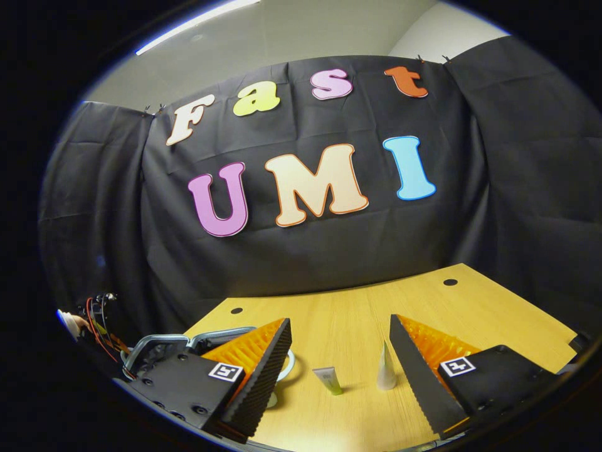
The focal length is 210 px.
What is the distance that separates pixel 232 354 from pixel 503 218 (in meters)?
1.06

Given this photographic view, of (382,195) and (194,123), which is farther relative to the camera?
(194,123)

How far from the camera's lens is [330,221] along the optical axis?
2.477ft

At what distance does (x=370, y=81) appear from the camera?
697 millimetres

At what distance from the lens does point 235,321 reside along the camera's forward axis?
658 mm

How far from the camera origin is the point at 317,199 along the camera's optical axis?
757 millimetres

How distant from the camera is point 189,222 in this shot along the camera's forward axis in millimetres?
833

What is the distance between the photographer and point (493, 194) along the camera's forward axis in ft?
1.96

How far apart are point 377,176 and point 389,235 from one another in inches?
10.62

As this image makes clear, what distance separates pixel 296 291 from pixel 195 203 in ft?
2.07

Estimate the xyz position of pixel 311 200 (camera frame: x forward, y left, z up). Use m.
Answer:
(0.760, -0.040, 0.110)

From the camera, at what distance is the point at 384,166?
2.350 ft

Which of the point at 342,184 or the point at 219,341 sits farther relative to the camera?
the point at 342,184

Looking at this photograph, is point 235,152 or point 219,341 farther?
point 235,152

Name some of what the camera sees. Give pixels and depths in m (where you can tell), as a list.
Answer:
- table (344, 307): 0.639 m
- white cone-shaped tube (385, 372)
- small green tube (328, 380)
- suitcase (184, 343)

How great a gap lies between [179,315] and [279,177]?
3.221 ft

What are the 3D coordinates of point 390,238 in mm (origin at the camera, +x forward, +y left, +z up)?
(727, -350, -54)

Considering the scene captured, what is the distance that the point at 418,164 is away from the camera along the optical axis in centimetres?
68.4
